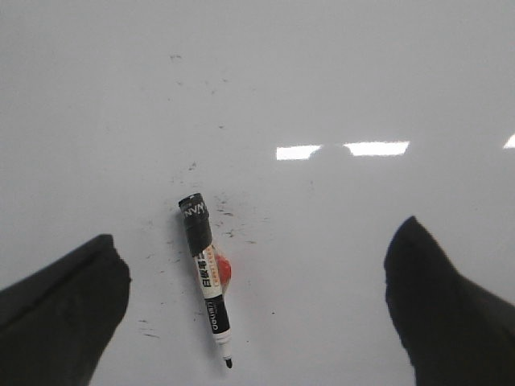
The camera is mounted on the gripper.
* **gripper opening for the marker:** 0.016 metres.
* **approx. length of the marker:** 0.144 metres.
